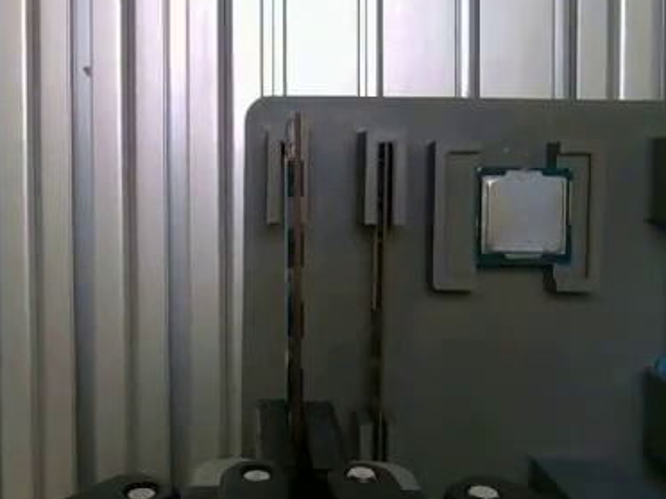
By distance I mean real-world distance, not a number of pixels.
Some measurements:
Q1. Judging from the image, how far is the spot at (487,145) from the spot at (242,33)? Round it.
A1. ~11 cm

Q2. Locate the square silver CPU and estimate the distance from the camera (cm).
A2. (523,213), 28 cm

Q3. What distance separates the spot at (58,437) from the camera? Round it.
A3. ~29 cm

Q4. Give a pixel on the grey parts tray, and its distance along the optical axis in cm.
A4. (475,378), 29 cm

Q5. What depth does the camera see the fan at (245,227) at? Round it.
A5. I can't tell, because I don't see any fan.

